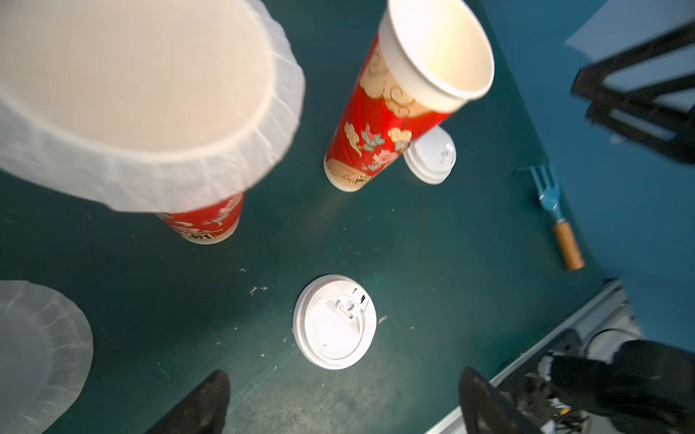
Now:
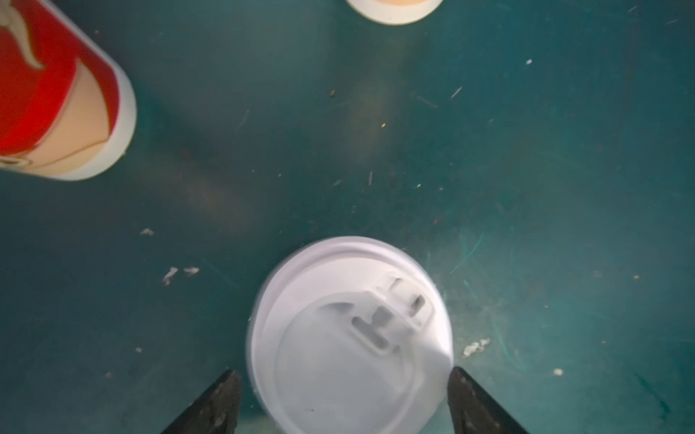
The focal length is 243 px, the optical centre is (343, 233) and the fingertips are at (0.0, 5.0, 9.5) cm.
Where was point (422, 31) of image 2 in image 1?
[357, 195]
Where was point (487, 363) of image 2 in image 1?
[387, 325]
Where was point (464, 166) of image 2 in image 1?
[374, 246]
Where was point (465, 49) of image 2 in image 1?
[372, 203]
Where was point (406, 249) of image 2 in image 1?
[355, 279]
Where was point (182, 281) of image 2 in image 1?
[260, 293]
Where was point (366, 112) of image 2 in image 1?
[337, 222]
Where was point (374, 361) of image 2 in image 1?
[347, 322]
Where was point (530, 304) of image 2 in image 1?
[400, 301]
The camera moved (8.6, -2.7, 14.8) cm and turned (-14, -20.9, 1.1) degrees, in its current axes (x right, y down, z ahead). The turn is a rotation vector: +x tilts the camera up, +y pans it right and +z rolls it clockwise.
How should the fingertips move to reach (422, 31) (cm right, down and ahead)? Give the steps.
Same point in image 1: (357, 195)
Lens distortion: small
With the camera's turn undone = (357, 195) rotated by (14, 20.9, -1.1) degrees = (456, 121)
Disparity in y = 121 - 31 = 90 px
Pixels from centre = 121 - 233 = -112 px
Depth = (focal length × move down - pixels from centre × move ahead) / disparity = (243 × (-2.7) - (-112) × 14.8) / 90 = (-656.1 - (-1657.6)) / 90 = 1001.5 / 90 = 11.1 cm
Right of the camera ≈ 3.7 cm
Down from the camera ≈ -8.7 cm
From the fingertips = (right, down, depth) - fingertips = (3.7, -8.7, 11.1) - (0.0, 5.0, 9.5) = (3.7, -13.7, 1.6) cm
If I closed now, would that point be between the fingertips? no
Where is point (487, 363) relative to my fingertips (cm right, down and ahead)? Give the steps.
Same point in image 1: (387, 325)
Lens distortion: small, but non-square pixels can throw off triangulation
Depth by eye ≈ 11.7 cm
Right of the camera ≈ 7.0 cm
Down from the camera ≈ 5.8 cm
From the fingertips = (right, down, depth) - fingertips = (7.0, 5.8, 11.7) - (0.0, 5.0, 9.5) = (7.0, 0.8, 2.2) cm
If I closed now, would that point be between the fingertips? no
